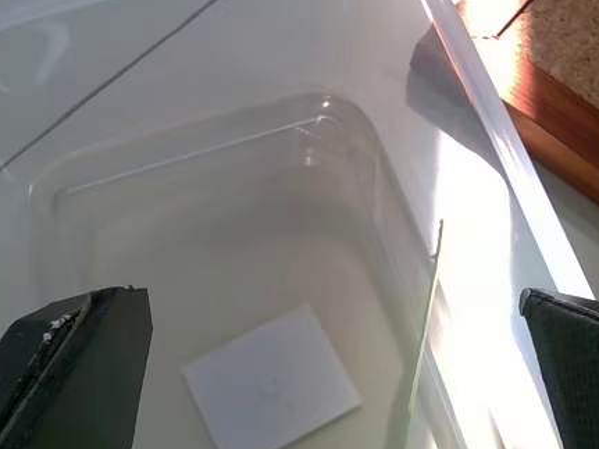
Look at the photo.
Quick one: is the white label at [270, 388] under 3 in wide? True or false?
true
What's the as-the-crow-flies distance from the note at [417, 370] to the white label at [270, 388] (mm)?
Just about 43 mm.
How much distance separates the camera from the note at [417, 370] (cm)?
Depth: 16.0 cm.
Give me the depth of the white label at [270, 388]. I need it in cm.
15.8 cm.
